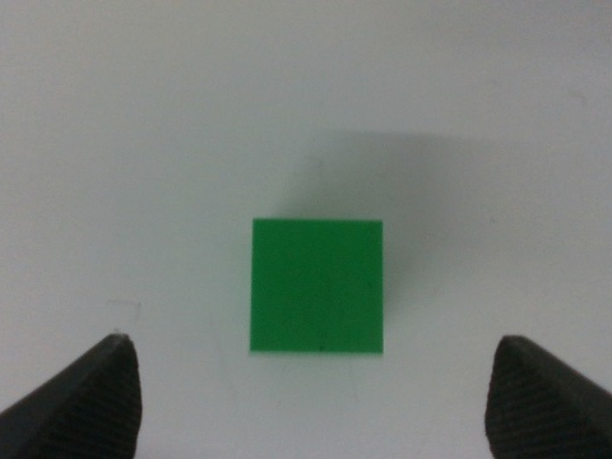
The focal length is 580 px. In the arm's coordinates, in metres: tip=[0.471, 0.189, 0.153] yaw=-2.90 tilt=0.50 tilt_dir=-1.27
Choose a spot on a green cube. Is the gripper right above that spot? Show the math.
Green cube: at (316, 286)
Spot straight below the gripper: (305, 350)
Gap right in the picture: about 0.004 m
Gap up in the picture: about 0.024 m
Picture right, in the arm's axes = (cos(yaw), sin(yaw)) = (cos(-2.90), sin(-2.90)) = (-0.971, -0.239)
Picture up, in the arm's axes = (-sin(yaw), cos(yaw)) = (0.239, -0.971)
Move = gap right * picture right + gap up * picture up = 0.004 * (-0.971, -0.239) + 0.024 * (0.239, -0.971) = (0.002, -0.024) m
New position = tip + move = (0.471, 0.189) + (0.002, -0.024) = (0.473, 0.165) m
Distance to move = sqrt(0.002^2 + (-0.024)^2) = 0.024 m
Lined up (within 0.02 m)? 0.024 >= 0.02, so no
